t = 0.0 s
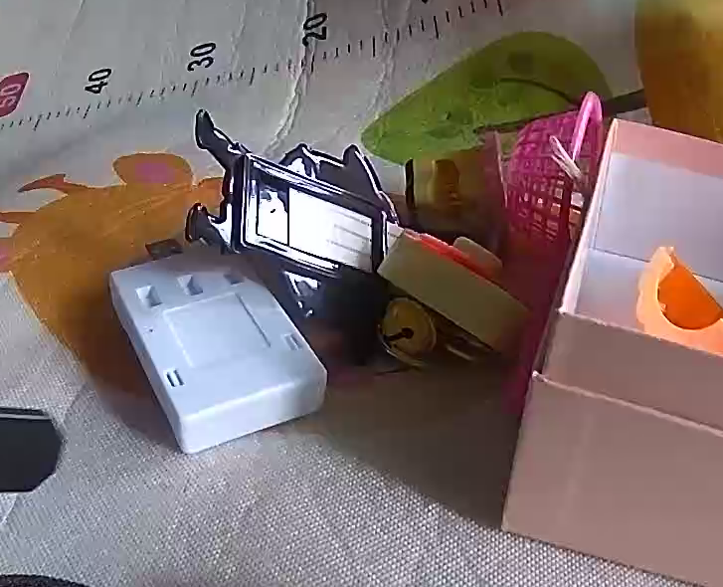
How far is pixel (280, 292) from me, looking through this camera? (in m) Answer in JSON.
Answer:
{"result_m": 0.256}
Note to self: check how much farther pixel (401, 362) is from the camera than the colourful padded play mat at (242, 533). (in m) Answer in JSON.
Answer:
{"result_m": 0.069}
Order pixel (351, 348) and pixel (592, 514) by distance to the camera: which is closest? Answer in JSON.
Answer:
{"result": "pixel (592, 514)"}
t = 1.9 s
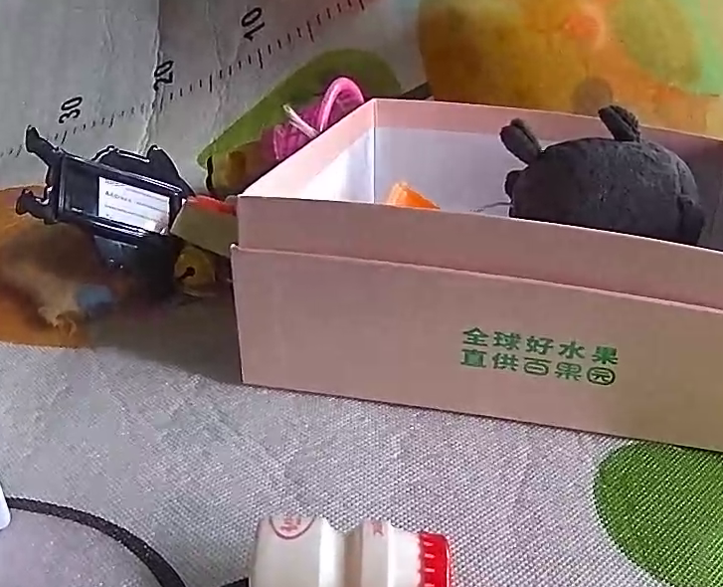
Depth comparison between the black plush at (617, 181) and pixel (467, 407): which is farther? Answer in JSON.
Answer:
{"result": "black plush at (617, 181)"}
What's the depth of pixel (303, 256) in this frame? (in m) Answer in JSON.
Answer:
{"result_m": 0.231}
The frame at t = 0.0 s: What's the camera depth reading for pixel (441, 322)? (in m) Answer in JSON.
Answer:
{"result_m": 0.255}
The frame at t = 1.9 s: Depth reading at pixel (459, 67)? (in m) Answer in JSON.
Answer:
{"result_m": 0.492}
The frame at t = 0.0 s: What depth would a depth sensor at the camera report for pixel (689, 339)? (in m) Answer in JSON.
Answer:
{"result_m": 0.246}
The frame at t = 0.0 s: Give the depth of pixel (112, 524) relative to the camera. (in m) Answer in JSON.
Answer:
{"result_m": 0.190}
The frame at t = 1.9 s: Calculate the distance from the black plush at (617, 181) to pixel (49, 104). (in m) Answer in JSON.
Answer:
{"result_m": 0.579}
